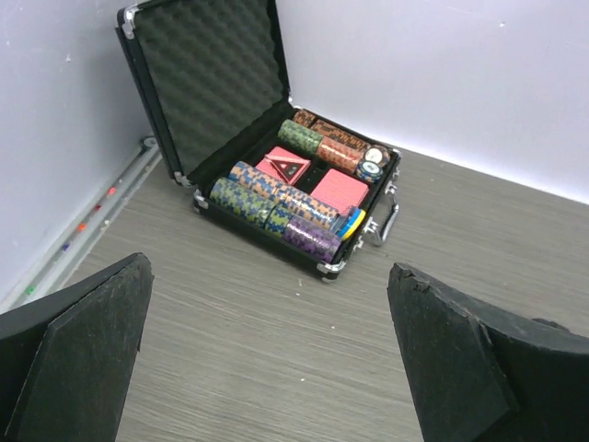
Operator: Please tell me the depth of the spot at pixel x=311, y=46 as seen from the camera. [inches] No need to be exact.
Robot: 26 inches
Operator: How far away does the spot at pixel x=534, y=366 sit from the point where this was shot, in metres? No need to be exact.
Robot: 0.07 metres
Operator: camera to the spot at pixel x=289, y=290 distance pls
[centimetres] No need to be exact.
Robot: 47 centimetres
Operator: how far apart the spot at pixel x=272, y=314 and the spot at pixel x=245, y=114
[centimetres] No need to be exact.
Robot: 31 centimetres
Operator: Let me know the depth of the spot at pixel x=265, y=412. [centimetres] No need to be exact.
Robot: 37 centimetres
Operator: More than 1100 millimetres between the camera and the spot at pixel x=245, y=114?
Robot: nope
